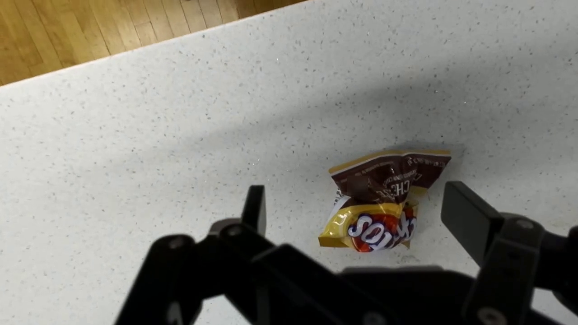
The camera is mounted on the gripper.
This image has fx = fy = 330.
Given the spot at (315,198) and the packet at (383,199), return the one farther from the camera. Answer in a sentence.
Given the spot at (315,198) and the packet at (383,199), the farther one from the lens is the spot at (315,198).
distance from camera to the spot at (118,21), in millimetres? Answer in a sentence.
The depth of the spot at (118,21) is 1129mm.
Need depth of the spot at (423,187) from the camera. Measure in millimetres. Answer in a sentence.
The spot at (423,187) appears at a camera distance of 312mm.
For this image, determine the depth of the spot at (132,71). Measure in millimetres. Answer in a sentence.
The distance between the lens and the spot at (132,71) is 311mm.
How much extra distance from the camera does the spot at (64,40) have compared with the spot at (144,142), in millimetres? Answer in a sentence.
The extra depth of the spot at (64,40) over the spot at (144,142) is 810mm.
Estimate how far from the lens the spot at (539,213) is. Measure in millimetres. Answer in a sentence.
Looking through the camera, the spot at (539,213) is about 363mm away.
